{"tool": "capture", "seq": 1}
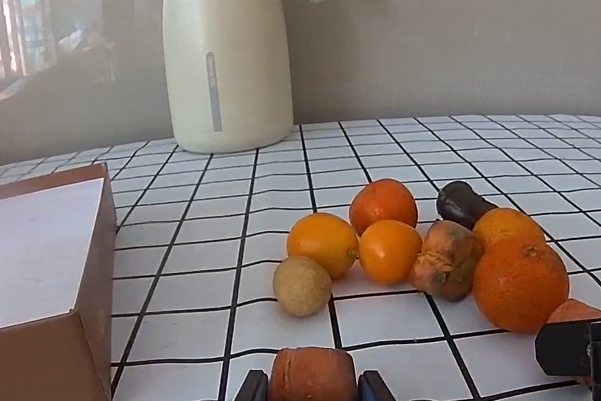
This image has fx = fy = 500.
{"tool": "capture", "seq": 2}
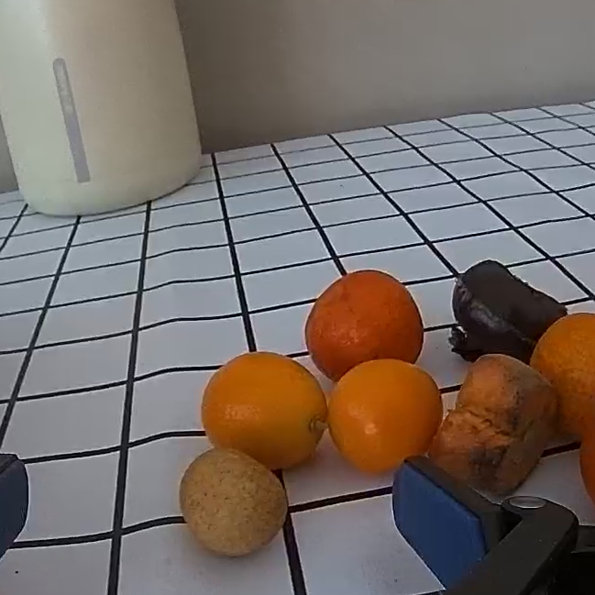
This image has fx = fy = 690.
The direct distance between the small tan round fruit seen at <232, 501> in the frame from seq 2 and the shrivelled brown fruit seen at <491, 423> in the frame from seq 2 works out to 66mm.
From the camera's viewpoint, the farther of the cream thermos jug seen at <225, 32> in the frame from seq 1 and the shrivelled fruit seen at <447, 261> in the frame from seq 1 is the cream thermos jug.
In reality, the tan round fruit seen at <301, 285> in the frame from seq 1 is 26mm wide.
